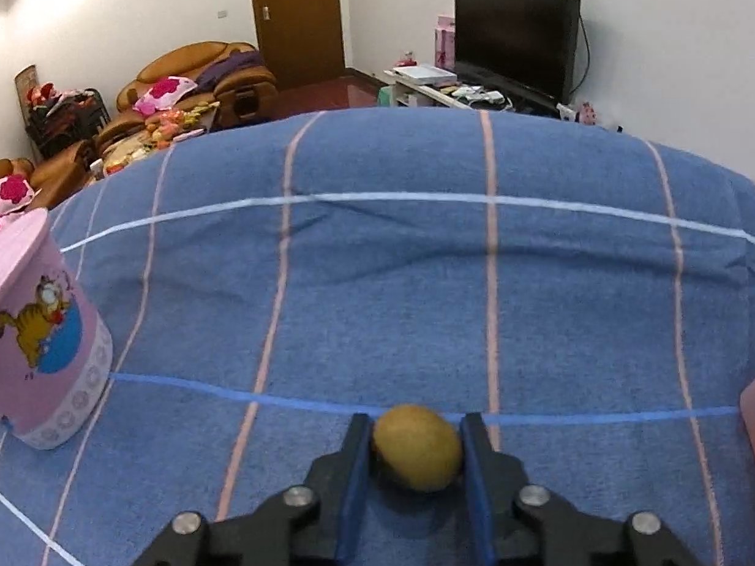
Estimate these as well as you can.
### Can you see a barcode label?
No

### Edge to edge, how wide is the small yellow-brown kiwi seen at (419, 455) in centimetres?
About 2.3 centimeters

